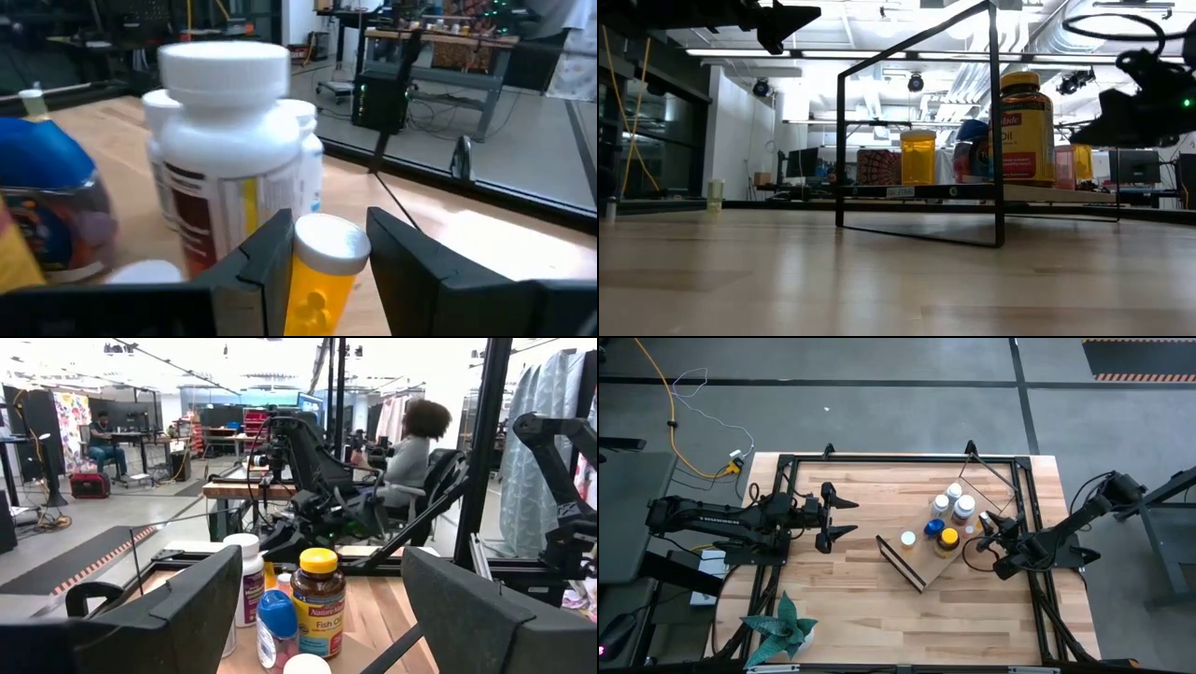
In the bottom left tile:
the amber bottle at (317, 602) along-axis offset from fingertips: 213 millimetres
